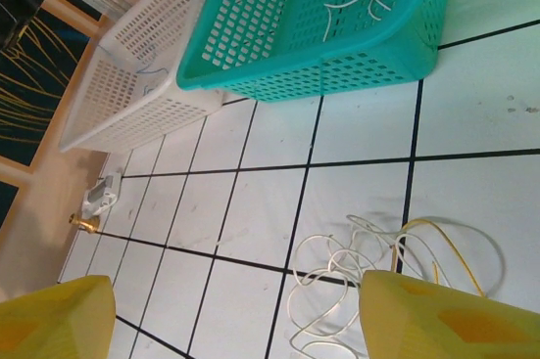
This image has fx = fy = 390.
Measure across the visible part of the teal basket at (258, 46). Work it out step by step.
Actual size ≈ 24.4 cm
Opposite edges: (204, 6), (445, 6)
Size in pixels = 445 - 204 = 241 px
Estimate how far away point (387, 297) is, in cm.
7.7
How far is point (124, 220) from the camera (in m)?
0.600
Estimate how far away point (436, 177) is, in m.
0.276
